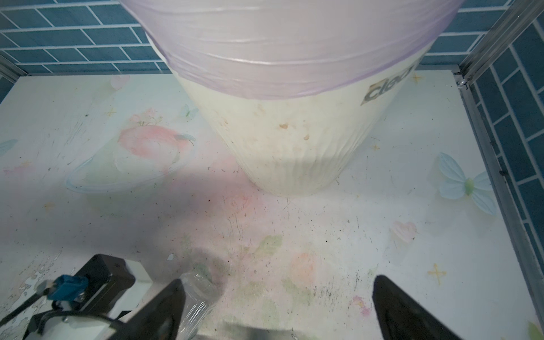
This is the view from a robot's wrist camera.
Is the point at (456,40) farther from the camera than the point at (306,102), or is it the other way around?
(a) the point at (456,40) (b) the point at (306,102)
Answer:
(a)
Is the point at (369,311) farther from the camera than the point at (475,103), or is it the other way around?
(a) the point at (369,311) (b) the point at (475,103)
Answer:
(b)
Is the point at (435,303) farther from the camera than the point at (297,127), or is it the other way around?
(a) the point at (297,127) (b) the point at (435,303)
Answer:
(b)
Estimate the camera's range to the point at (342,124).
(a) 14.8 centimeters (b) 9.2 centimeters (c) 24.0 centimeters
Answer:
(a)
